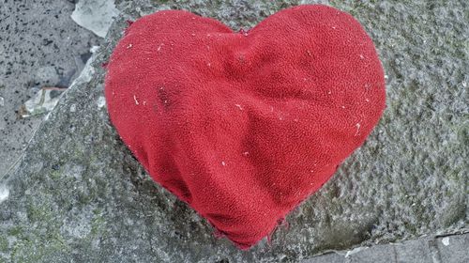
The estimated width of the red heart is 24.5 centimetres.
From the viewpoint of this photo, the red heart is 63.9 centimetres away.
